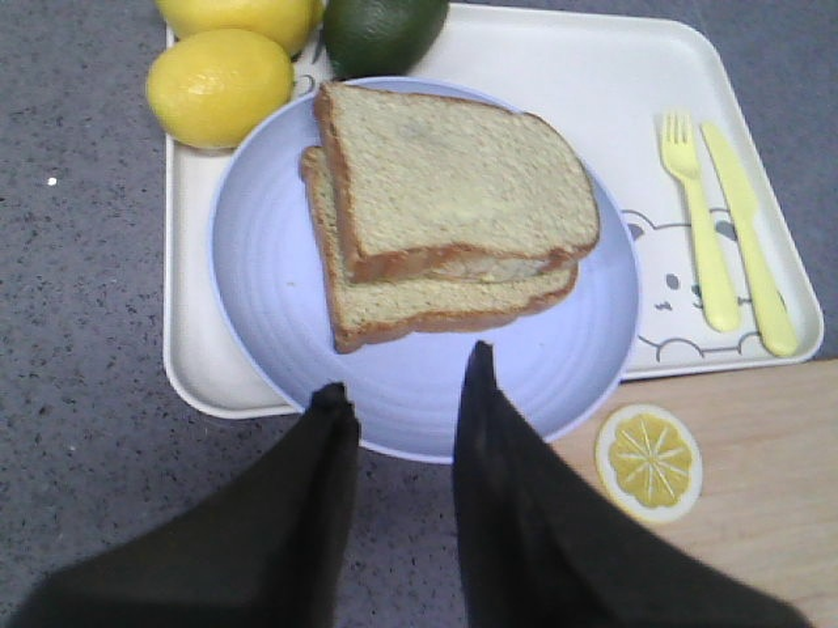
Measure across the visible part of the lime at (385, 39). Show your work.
Physical span ≈ 6.4 cm
Endpoints: (324, 39), (435, 39)
Apparent span = 435 − 324 = 111 px
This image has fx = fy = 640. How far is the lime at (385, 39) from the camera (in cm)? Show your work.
Depth = focal length × physical span / apparent span = 640 × 6.4 / 111 = 36.9 cm
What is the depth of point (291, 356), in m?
0.296
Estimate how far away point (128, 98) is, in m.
0.360
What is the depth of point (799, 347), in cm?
38.4
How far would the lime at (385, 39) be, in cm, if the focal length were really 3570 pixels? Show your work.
Depth = focal length × physical span / apparent span = 3570 × 6.4 / 111 = 205.8 cm
